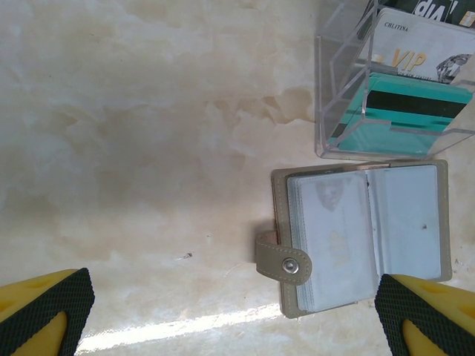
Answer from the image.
### Suppose a fan blew on the card holder near (364, 237) from the side that faces away from the centre of the picture. Which way would it get pushed, right or left?
left

### If I tell the robot to shift its gripper leftward in the camera frame, will that help it reach the grey VIP card near (423, 52)?
no

### Treated as a south-up map, would the grey VIP card near (423, 52) lie to the south of the teal card near (408, 111)?
yes

